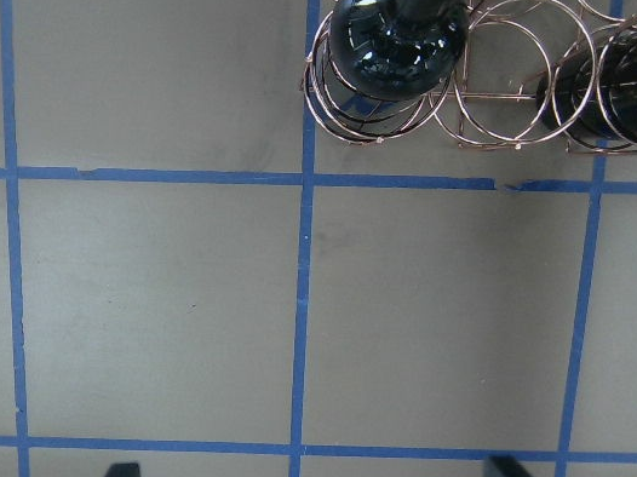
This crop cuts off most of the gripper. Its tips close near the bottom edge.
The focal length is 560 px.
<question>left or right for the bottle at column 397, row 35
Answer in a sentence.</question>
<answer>With respect to the fingers, the bottle at column 397, row 35 is located on the right.</answer>
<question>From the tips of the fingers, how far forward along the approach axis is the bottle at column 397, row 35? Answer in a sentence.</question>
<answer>Along the tool axis, the bottle at column 397, row 35 sits beyond the tool tip by 12.2 cm.</answer>
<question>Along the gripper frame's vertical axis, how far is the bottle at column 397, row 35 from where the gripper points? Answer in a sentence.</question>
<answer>The TCP, moving up or down in the gripper frame to center on the bottle at column 397, row 35, needs to go 15.8 cm up.</answer>
